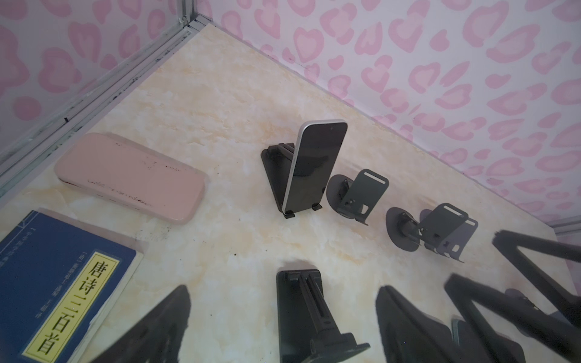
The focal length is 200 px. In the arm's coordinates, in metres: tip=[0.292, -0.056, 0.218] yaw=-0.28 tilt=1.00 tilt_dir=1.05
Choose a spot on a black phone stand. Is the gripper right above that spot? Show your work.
Black phone stand: pixel (349, 195)
Going straight down, the gripper lands at: (225, 298)
Error right in the image ≈ 0.182 m
Error up in the image ≈ 0.141 m
Image right, in the arm's axes = (cos(yaw), sin(yaw)) = (cos(-0.28), sin(-0.28)) = (0.961, -0.276)
Image up, in the arm's axes = (-sin(yaw), cos(yaw)) = (0.276, 0.961)
Move = error right * image right + error up * image up = 0.182 * (0.961, -0.276) + 0.141 * (0.276, 0.961) = (0.214, 0.085) m
Target = tip + move = (0.292, -0.056) + (0.214, 0.085) = (0.506, 0.029) m
Distance to move = sqrt(0.214^2 + 0.085^2) = 0.230 m
Lined up (within 0.02 m)? 0.230 >= 0.02, so no
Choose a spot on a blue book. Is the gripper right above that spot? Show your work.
Blue book: pixel (67, 271)
Going straight down, the gripper lands at: (225, 298)
Error right in the image ≈ -0.171 m
Error up in the image ≈ 0.026 m
Image right, in the arm's axes = (cos(yaw), sin(yaw)) = (cos(-0.28), sin(-0.28)) = (0.961, -0.276)
Image up, in the arm's axes = (-sin(yaw), cos(yaw)) = (0.276, 0.961)
Move = error right * image right + error up * image up = -0.171 * (0.961, -0.276) + 0.026 * (0.276, 0.961) = (-0.157, 0.072) m
Target = tip + move = (0.292, -0.056) + (-0.157, 0.072) = (0.135, 0.016) m
Distance to move = sqrt((-0.157)^2 + 0.072^2) = 0.173 m
Lined up (within 0.02 m)? 0.173 >= 0.02, so no
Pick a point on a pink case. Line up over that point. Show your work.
Pink case: pixel (116, 170)
Going straight down, the gripper lands at: (225, 298)
Error right in the image ≈ -0.156 m
Error up in the image ≈ 0.136 m
Image right, in the arm's axes = (cos(yaw), sin(yaw)) = (cos(-0.28), sin(-0.28)) = (0.961, -0.276)
Image up, in the arm's axes = (-sin(yaw), cos(yaw)) = (0.276, 0.961)
Move = error right * image right + error up * image up = -0.156 * (0.961, -0.276) + 0.136 * (0.276, 0.961) = (-0.112, 0.174) m
Target = tip + move = (0.292, -0.056) + (-0.112, 0.174) = (0.180, 0.118) m
Distance to move = sqrt((-0.112)^2 + 0.174^2) = 0.207 m
Already lined up (within 0.02 m)? 0.207 >= 0.02, so no
